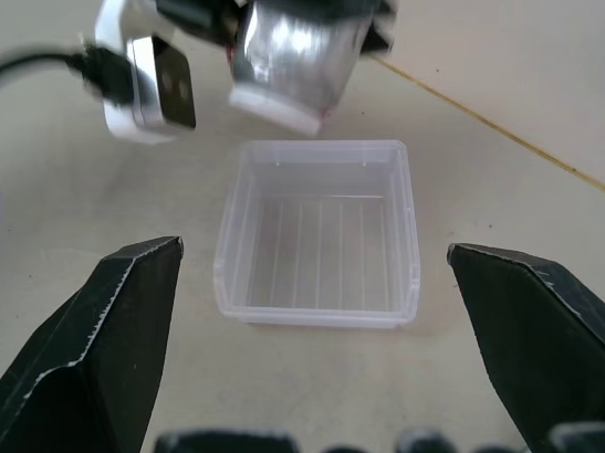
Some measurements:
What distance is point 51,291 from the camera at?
266 millimetres
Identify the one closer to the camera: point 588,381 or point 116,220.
point 588,381
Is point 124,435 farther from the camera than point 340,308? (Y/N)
N
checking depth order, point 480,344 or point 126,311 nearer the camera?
point 126,311
